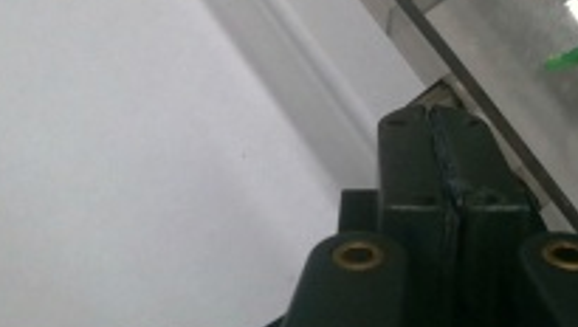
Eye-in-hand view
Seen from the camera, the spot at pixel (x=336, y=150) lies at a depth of 17.4 cm.
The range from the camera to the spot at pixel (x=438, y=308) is 7.4 cm.
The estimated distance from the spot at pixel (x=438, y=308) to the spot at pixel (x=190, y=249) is 10.8 cm.
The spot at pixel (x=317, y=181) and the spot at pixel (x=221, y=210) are 2.7 cm apart.
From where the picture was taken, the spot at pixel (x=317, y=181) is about 17.3 cm away.
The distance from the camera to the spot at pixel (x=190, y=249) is 17.2 cm.
